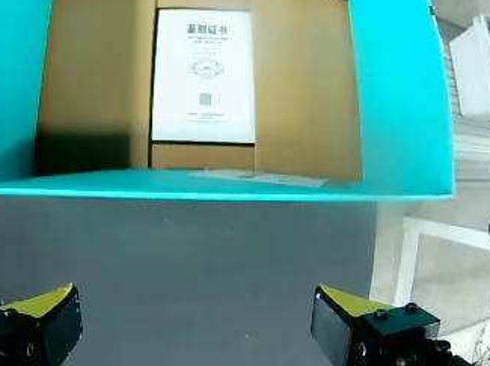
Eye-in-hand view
Operator: What distance is the white card seen at 202,56 from the camera at? Tell me briefly.
Robot: 34.6 cm from the camera.
Operator: How wide is the white card seen at 202,56 from the gripper's point of view? Tell me briefly.
Robot: That'd be about 11.1 cm.
